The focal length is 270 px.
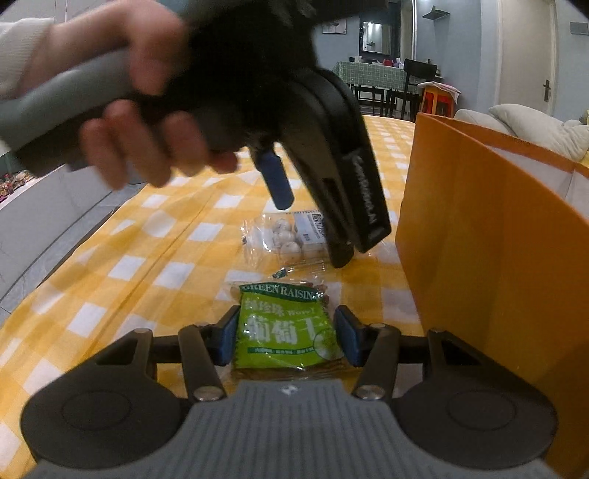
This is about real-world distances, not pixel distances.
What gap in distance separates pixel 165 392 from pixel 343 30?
5.236 m

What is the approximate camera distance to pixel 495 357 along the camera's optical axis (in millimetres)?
76

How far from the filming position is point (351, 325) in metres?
0.101

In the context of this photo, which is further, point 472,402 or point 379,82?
point 379,82

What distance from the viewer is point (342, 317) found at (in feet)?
0.365

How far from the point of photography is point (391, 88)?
8.429ft

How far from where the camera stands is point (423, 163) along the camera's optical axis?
160 millimetres

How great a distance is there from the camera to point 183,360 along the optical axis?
0.229ft

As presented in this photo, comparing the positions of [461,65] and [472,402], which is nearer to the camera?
[472,402]

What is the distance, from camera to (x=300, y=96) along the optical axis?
3.42 inches

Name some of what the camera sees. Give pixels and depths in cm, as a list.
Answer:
- green raisin packet (284,332): 11.3 cm

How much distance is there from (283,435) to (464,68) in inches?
120.57

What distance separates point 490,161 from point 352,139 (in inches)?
2.34

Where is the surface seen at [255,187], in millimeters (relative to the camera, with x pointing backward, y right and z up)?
(-320, -42, 72)

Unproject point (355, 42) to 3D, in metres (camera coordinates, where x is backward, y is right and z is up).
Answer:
(-3.668, 1.101, 3.531)

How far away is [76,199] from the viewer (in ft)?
3.456

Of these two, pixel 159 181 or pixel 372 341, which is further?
pixel 159 181

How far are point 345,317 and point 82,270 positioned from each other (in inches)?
8.75
